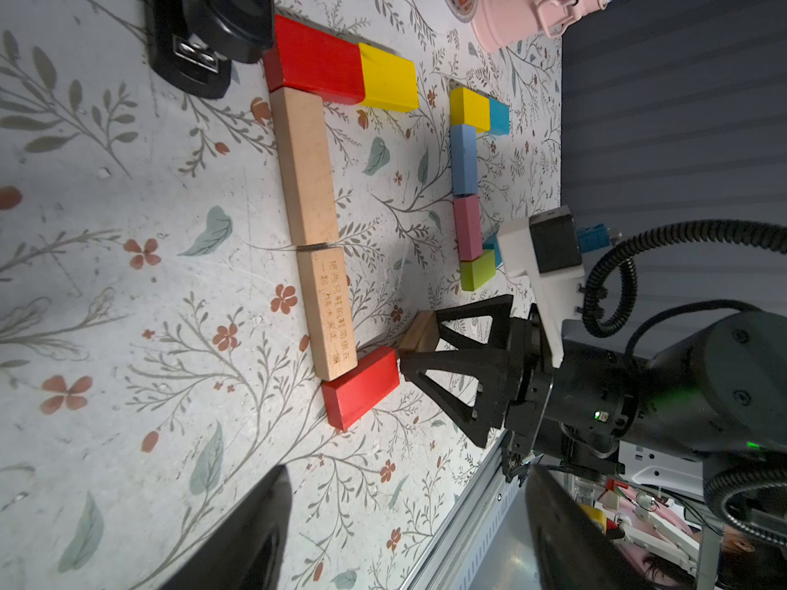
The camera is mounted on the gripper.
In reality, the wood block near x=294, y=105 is 27 millimeters wide.
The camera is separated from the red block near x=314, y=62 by 178 millimeters.
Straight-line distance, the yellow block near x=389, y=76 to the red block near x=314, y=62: 64 millimeters.
